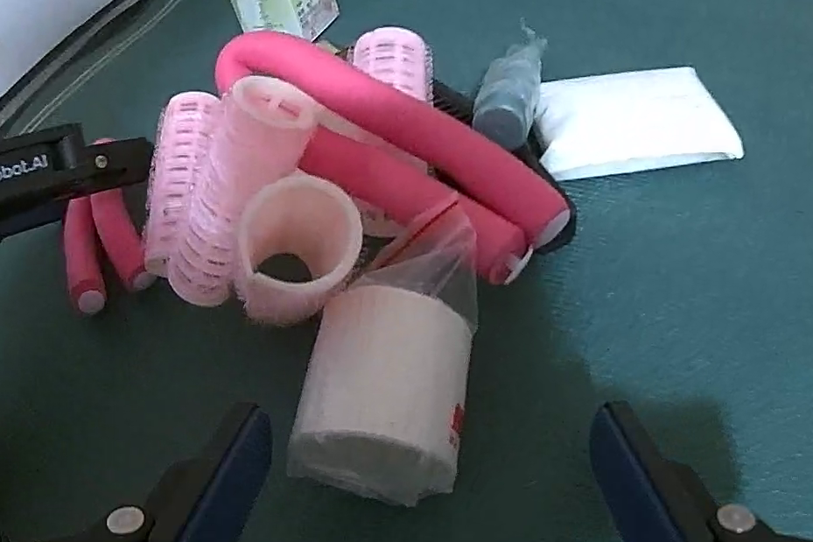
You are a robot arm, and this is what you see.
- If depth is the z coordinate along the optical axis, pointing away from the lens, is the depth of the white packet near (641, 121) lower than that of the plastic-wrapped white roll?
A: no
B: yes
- A
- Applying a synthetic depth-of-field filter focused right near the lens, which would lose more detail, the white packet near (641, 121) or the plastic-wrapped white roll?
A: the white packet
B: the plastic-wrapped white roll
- A
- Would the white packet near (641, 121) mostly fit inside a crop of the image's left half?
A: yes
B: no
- B
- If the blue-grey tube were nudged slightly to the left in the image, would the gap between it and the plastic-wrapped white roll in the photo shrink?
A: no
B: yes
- B
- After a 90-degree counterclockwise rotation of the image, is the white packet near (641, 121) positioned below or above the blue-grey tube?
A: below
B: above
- B
